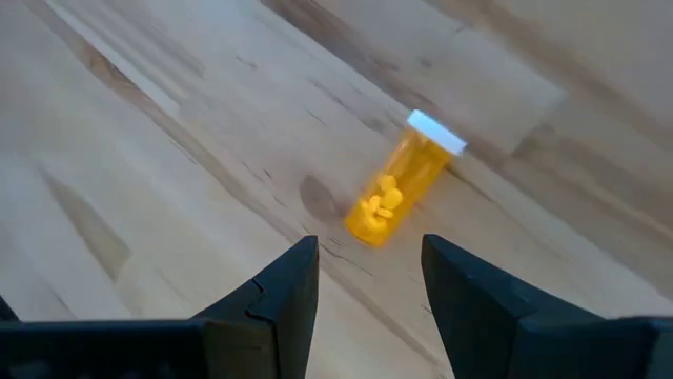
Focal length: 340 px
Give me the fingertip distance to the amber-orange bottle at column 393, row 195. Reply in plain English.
Roughly 5.7 cm.
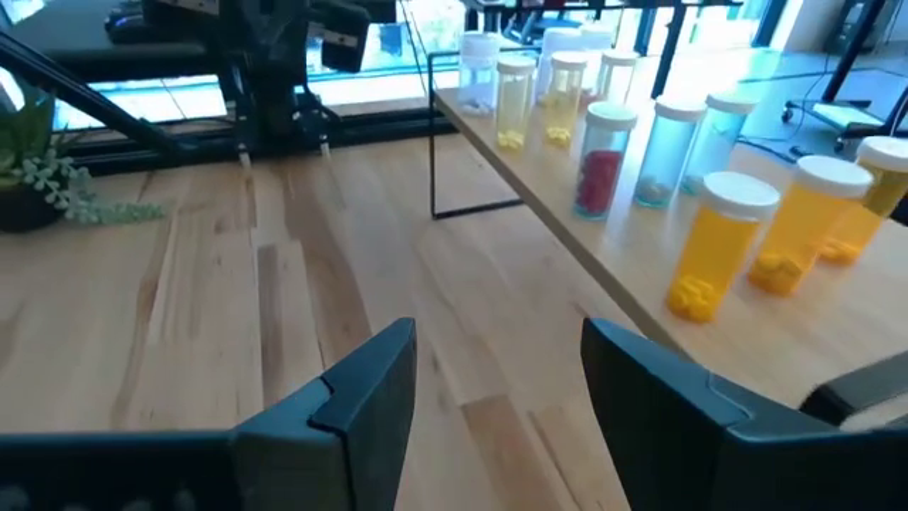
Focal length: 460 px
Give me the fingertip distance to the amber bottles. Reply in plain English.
Roughly 11.7 cm.
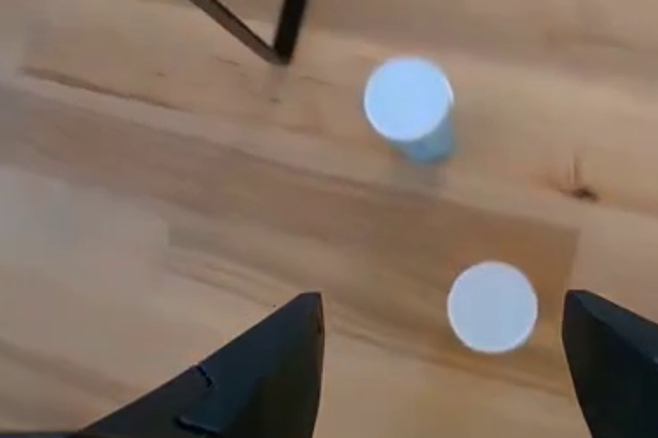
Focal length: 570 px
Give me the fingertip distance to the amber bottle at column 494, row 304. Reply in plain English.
Roughly 5.9 cm.
